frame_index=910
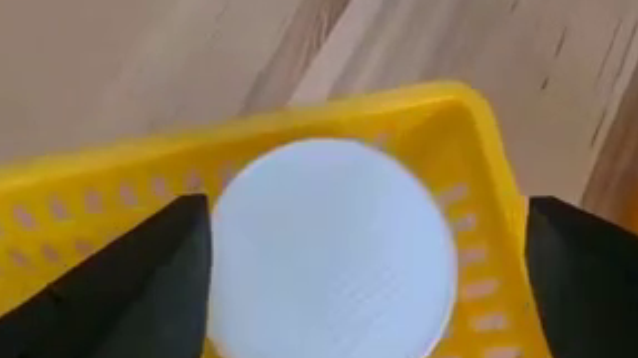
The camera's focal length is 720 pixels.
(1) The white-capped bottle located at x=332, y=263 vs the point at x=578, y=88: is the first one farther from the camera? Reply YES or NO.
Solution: NO
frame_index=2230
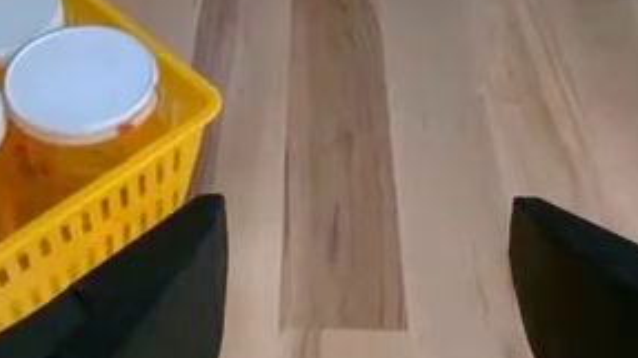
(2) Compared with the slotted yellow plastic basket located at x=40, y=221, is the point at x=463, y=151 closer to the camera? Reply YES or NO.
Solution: NO
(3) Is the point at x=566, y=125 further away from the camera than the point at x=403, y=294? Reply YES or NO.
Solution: YES
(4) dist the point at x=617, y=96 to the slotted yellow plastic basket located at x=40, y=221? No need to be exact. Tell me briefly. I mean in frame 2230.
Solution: It's about 10 inches.
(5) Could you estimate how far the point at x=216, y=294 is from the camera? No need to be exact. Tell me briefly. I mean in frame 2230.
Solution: I'd say 4 inches.
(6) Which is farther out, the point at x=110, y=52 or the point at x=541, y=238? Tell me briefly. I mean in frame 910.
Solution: That would be the point at x=110, y=52.
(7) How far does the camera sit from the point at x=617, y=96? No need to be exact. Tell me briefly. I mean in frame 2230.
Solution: I'd say 13 inches.
